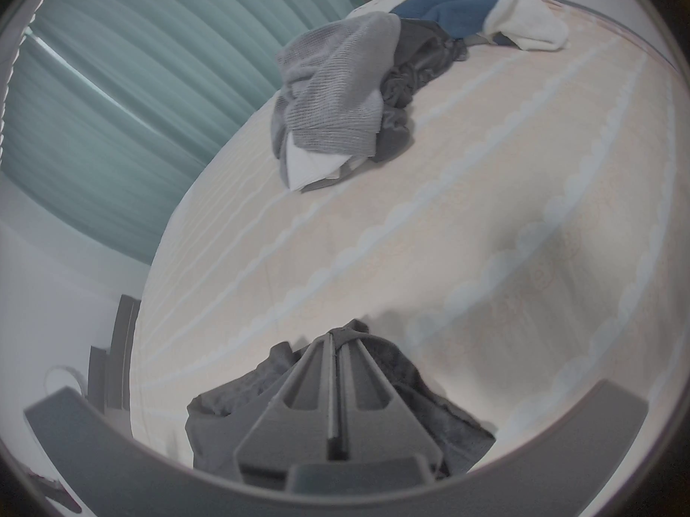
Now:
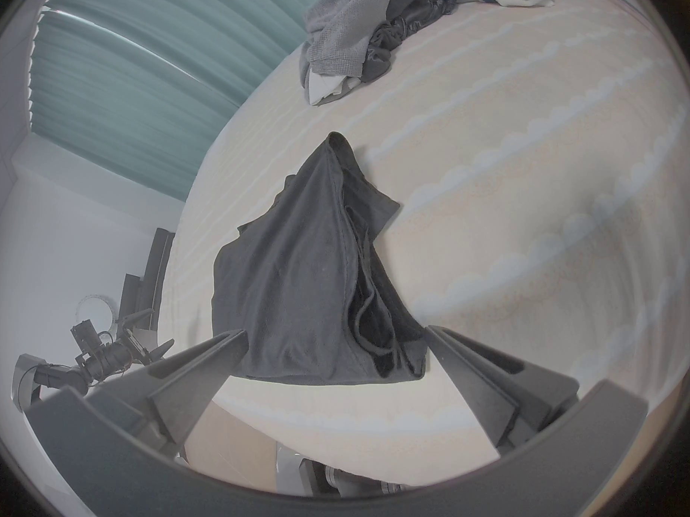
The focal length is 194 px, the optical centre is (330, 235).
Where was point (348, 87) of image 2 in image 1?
[349, 169]
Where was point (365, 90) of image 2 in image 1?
[378, 176]
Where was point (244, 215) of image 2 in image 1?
[212, 351]
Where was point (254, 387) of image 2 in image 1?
out of view
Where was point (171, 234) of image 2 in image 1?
[137, 303]
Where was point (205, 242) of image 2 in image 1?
[169, 356]
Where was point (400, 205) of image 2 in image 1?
[493, 426]
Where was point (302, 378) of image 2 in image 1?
out of view
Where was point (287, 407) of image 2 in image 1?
out of view
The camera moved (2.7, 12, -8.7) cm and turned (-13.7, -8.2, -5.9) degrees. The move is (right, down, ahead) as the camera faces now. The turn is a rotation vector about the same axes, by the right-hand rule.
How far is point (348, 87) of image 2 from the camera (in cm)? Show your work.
In image 1: (349, 169)
Lens distortion: too large to triangulate
Depth by eye ≈ 25.4 cm
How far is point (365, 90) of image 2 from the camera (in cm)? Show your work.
In image 1: (378, 176)
Lens distortion: too large to triangulate
Depth by eye ≈ 23.7 cm
